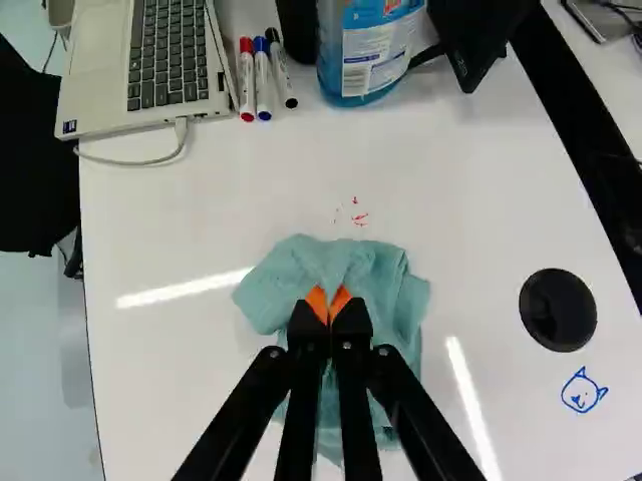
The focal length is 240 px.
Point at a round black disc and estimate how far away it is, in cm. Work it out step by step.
Location: (558, 312)
Endpoints: (558, 269), (558, 352)
Size in the image = 352 - 269 = 83 px
Actual size ≈ 9.0 cm
Depth = focal length × actual size / size in the image = 240 × 9.0 / 83 = 26.0 cm
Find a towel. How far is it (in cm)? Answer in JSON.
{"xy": [276, 286], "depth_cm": 19.5}
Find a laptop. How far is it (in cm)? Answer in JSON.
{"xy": [100, 86], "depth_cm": 30.3}
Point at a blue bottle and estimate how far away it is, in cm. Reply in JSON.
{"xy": [372, 49], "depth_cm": 23.7}
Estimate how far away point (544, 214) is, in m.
0.281
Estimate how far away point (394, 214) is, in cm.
28.2
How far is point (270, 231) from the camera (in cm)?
27.7
